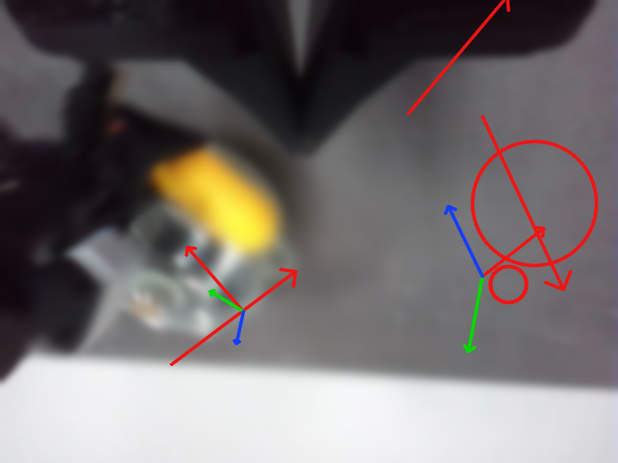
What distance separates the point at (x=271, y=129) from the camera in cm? Somewhere near 10.7 cm.
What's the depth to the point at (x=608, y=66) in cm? That's 40.3 cm.
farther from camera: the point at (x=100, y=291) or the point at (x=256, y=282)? the point at (x=256, y=282)
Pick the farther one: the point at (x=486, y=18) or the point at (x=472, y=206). Looks like the point at (x=472, y=206).
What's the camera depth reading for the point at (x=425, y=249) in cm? Its depth is about 59.8 cm.
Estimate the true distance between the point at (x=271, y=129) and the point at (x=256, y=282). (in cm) Looks like 40.2 cm.
